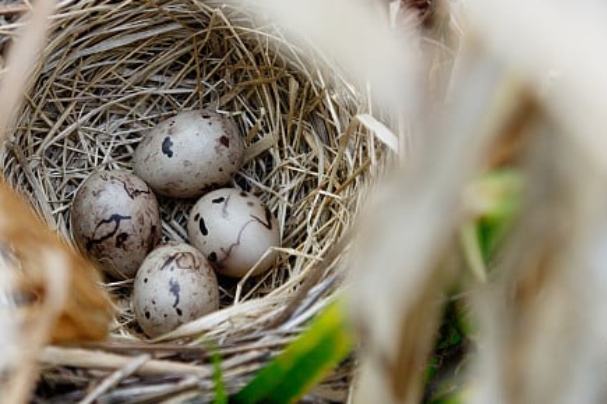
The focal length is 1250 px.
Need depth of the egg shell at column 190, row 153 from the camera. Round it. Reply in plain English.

Seen from the camera, the egg shell at column 190, row 153 lies at a depth of 22 cm.

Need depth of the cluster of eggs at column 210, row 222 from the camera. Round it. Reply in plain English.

Seen from the camera, the cluster of eggs at column 210, row 222 lies at a depth of 22 cm.

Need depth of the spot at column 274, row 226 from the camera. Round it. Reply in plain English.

Seen from the camera, the spot at column 274, row 226 lies at a depth of 22 cm.

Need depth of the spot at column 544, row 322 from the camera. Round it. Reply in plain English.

Seen from the camera, the spot at column 544, row 322 lies at a depth of 10 cm.

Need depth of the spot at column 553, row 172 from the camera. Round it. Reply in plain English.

Seen from the camera, the spot at column 553, row 172 lies at a depth of 9 cm.

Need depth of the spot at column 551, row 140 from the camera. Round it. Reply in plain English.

Seen from the camera, the spot at column 551, row 140 lies at a depth of 9 cm.

